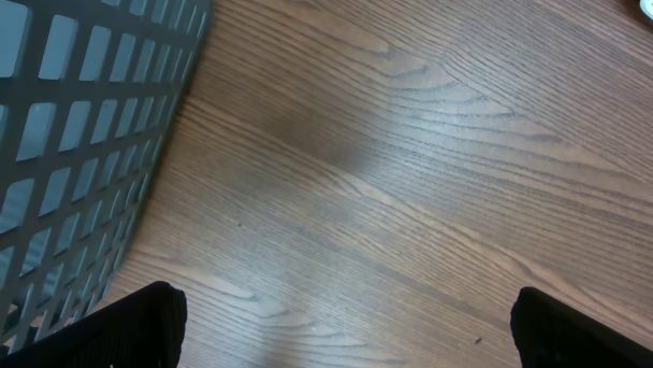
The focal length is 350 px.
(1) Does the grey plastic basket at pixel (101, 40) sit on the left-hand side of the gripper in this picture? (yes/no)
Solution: yes
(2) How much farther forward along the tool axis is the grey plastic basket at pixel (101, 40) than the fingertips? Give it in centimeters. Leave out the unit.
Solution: 10.1
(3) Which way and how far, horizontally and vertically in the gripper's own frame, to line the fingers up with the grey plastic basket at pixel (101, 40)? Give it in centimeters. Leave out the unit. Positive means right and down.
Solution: -11.3, -6.0
